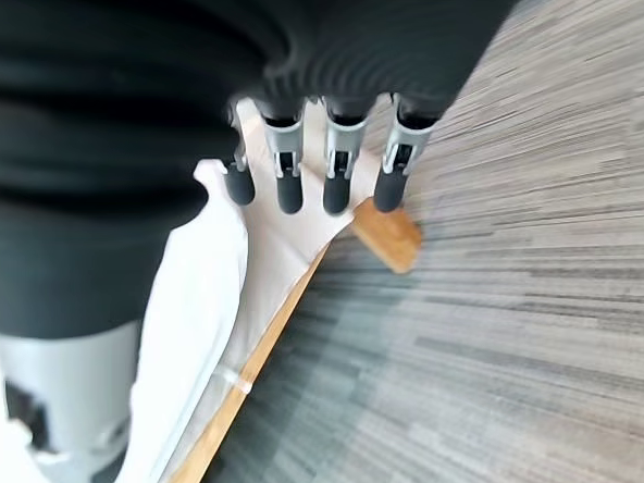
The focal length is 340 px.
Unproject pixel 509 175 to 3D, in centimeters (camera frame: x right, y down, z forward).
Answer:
(40.3, -14.1, 78.0)

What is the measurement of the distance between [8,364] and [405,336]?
2.323 feet

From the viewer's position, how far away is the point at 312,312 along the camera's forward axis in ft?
3.062

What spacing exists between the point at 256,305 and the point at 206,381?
0.148 m

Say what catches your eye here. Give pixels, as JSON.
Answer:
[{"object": "bed leg", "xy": [387, 233]}]

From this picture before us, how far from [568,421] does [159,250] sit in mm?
589

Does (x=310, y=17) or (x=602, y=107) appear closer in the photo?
(x=310, y=17)

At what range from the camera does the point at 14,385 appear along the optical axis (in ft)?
0.187

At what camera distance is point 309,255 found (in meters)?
0.659

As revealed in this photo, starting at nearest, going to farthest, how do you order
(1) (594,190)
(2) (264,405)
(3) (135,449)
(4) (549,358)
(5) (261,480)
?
(3) (135,449)
(4) (549,358)
(1) (594,190)
(5) (261,480)
(2) (264,405)

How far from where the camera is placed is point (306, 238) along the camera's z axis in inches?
25.89

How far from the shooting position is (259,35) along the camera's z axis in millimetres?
58

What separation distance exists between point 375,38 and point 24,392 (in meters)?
0.092

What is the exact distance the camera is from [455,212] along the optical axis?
0.817m

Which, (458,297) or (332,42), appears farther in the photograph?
(458,297)

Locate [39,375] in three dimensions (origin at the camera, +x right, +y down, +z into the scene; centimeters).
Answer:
(-5.0, 2.4, 5.7)

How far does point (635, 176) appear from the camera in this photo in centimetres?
60.4

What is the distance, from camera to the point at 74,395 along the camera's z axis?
6.1cm
